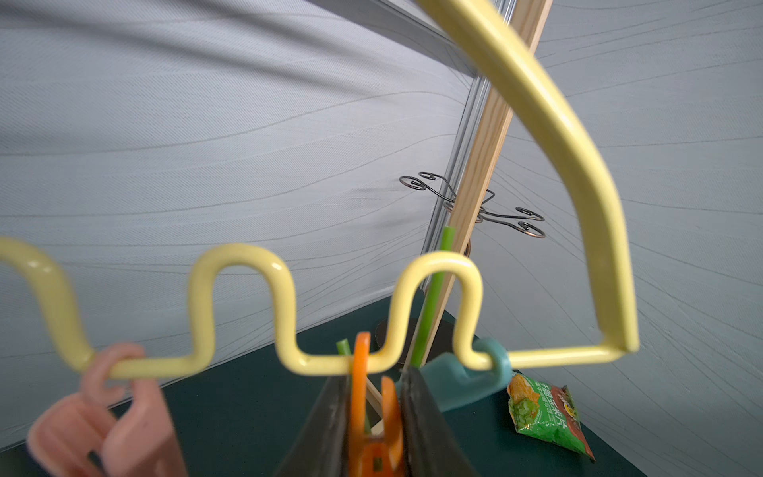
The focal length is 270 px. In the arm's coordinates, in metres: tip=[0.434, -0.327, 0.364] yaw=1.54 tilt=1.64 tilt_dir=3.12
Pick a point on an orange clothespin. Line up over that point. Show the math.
Orange clothespin: at (360, 358)
Where the gripper would land: (378, 382)
Offset right in the picture ~ -0.009 m
Offset up in the picture ~ -0.002 m
Picture right, in the arm's axes = (cos(yaw), sin(yaw)) = (cos(1.54), sin(1.54)) = (0.031, 1.000)
Picture up, in the arm's axes = (-sin(yaw), cos(yaw)) = (-1.000, 0.031)
Move = offset right * picture right + offset up * picture up = -0.009 * (0.031, 1.000) + (-0.002) * (-1.000, 0.031) = (0.002, -0.009) m
Goal = tip + move = (0.434, -0.327) + (0.002, -0.009) = (0.436, -0.336) m
Length of the move = sqrt(0.002**2 + (-0.009)**2) = 0.009 m
Already lined up (within 0.02 m)? 0.009 < 0.02, so yes
